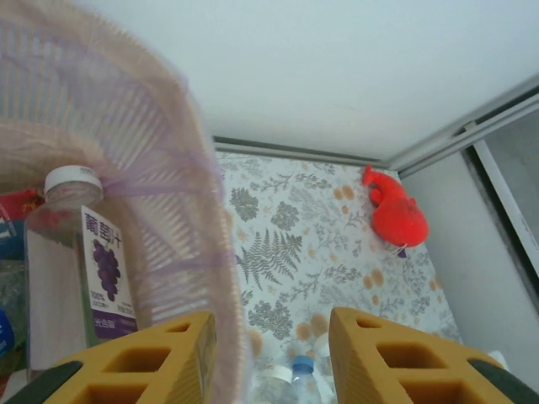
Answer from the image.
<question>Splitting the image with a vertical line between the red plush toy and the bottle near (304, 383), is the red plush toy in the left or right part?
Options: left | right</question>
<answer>right</answer>
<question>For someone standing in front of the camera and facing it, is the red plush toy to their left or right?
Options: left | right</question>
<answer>left</answer>
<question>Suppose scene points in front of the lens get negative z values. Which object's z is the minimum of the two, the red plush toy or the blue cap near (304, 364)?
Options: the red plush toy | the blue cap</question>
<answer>the red plush toy</answer>
